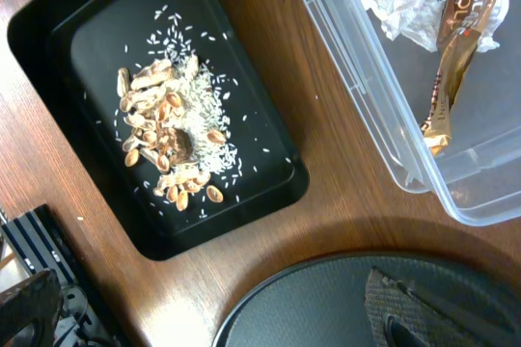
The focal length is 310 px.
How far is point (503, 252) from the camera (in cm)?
30.4
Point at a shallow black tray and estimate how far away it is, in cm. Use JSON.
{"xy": [70, 37], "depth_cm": 31.3}
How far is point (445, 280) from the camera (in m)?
0.316
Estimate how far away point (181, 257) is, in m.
0.364
